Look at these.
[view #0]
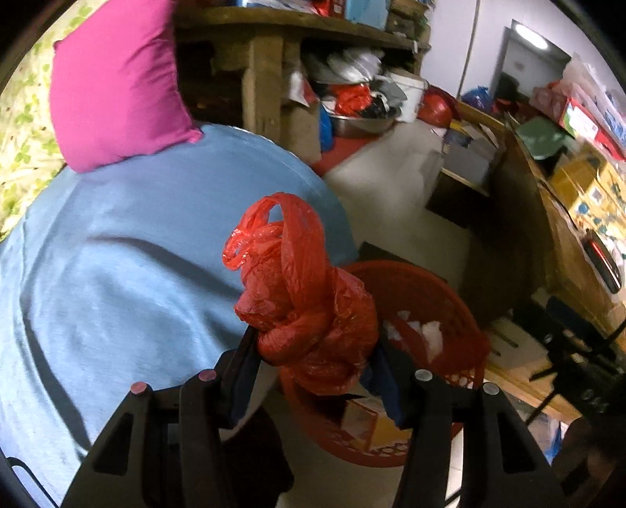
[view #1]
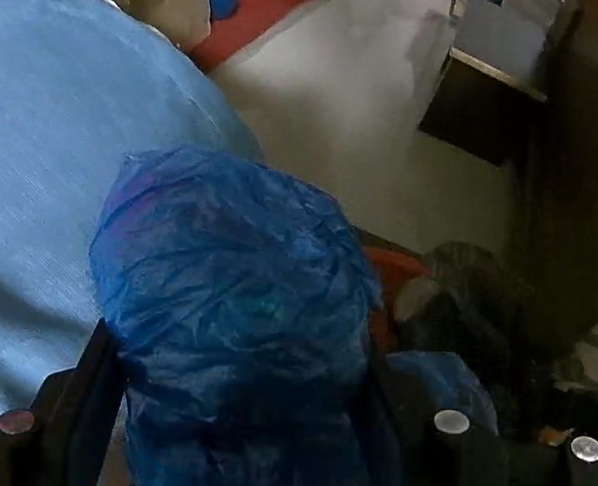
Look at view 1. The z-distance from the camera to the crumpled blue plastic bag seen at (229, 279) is 9.9 cm.
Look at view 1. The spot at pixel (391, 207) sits 82.8 cm from the camera.
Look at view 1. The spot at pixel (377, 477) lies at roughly 8.8 cm from the camera.
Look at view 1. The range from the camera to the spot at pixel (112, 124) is 25.6 cm.
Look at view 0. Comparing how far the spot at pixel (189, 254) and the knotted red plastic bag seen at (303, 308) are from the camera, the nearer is the knotted red plastic bag seen at (303, 308).
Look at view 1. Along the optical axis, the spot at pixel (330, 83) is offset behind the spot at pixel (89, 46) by 71.7 cm.
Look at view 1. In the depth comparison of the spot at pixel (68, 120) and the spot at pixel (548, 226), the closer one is the spot at pixel (68, 120).
